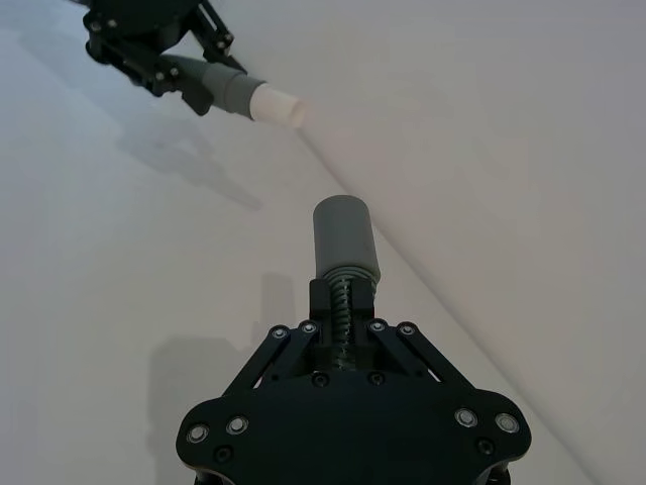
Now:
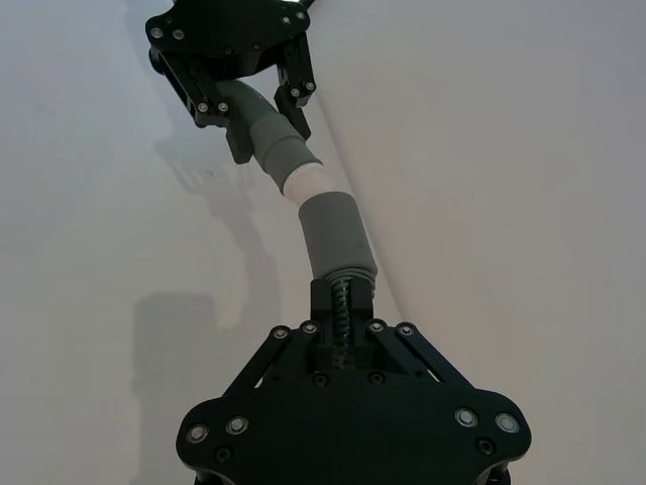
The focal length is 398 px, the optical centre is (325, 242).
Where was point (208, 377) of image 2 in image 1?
[214, 299]
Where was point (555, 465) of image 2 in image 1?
[523, 293]
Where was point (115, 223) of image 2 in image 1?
[90, 203]
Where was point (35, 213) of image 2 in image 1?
[17, 210]
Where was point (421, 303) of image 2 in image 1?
[381, 210]
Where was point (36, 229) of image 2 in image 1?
[24, 222]
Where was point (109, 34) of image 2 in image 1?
[18, 49]
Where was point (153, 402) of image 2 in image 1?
[176, 326]
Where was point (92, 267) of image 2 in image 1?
[84, 240]
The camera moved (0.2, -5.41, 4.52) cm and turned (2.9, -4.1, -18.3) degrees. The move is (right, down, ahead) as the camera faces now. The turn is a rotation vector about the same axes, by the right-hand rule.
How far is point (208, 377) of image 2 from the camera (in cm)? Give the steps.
In image 1: (214, 299)
Lens distortion: small
With the camera's turn undone = (214, 299) rotated by (-2.9, 4.1, 18.3) degrees = (228, 285)
Disparity in y = 285 - 377 = -92 px
Pixels from centre = 285 - 242 = 43 px
Depth = (focal length × move down - pixels from centre × move ahead) / disparity = (398 × (-5.41) - 43 × 4.52) / (-92) = (-2153.18 - 194.36) / (-92) = -2347.54 / (-92) = 25.5 cm
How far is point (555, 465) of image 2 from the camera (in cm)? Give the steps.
In image 1: (523, 293)
Lens distortion: small
With the camera's turn undone = (523, 293) rotated by (-2.9, 4.1, 18.3) degrees = (531, 383)
Disparity in y = 383 - 465 = -82 px
Pixels from centre = 383 - 242 = 141 px
Depth = (focal length × move down - pixels from centre × move ahead) / disparity = (398 × (-5.41) - 141 × 4.52) / (-82) = (-2153.18 - 637.32) / (-82) = -2790.5 / (-82) = 34.0 cm
